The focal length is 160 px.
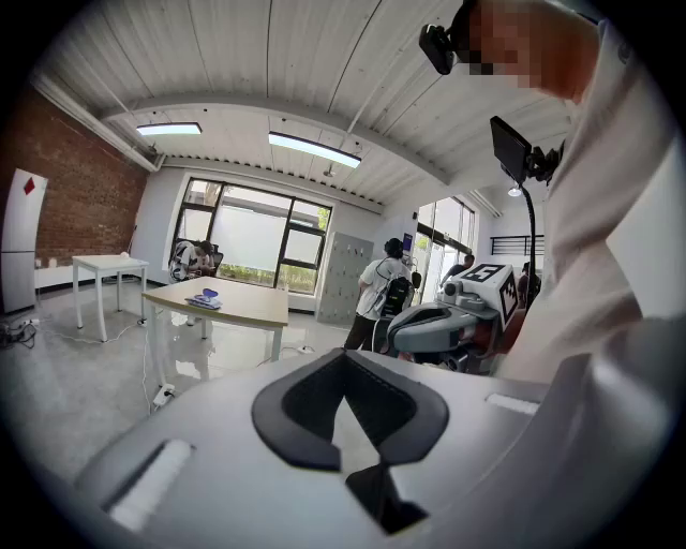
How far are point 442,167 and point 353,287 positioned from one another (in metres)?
2.858

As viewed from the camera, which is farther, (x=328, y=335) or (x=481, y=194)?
(x=481, y=194)

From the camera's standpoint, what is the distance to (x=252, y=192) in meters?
3.436

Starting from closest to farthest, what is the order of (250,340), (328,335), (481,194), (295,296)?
1. (250,340)
2. (328,335)
3. (295,296)
4. (481,194)

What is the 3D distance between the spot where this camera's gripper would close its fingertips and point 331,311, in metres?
3.486

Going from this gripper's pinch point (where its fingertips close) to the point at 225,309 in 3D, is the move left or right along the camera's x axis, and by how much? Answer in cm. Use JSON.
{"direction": "left", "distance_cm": 78.4}

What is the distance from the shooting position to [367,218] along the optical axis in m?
4.098

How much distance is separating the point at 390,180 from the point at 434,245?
3.511m

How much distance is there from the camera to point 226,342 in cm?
182.5

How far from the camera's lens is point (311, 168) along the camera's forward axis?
296.1 centimetres

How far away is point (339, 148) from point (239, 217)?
2.872 metres

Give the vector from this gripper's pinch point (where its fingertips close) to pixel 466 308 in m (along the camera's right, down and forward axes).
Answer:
(0.150, -0.004, 0.063)

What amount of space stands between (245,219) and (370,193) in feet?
9.961

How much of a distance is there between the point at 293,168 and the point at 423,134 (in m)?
2.575

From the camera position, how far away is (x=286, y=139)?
1652 millimetres

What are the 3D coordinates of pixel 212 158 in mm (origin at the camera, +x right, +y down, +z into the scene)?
(-2909, -2509, 2597)

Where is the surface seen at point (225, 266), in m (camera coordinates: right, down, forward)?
(-2.810, -0.078, 3.397)

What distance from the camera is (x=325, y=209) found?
4.047m

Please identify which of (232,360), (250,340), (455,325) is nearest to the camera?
(455,325)

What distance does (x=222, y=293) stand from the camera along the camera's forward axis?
1.220 metres

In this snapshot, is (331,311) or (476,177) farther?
(331,311)

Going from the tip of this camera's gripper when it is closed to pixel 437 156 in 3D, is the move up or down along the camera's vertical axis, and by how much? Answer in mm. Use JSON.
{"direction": "up", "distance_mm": 1695}

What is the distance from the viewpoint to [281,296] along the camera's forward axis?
1.665 metres

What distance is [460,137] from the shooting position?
1.369m

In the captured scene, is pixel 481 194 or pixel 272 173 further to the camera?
pixel 481 194

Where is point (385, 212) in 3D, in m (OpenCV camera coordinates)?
(1.127, -1.499, 4.042)

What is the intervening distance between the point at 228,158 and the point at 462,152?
4.284 metres
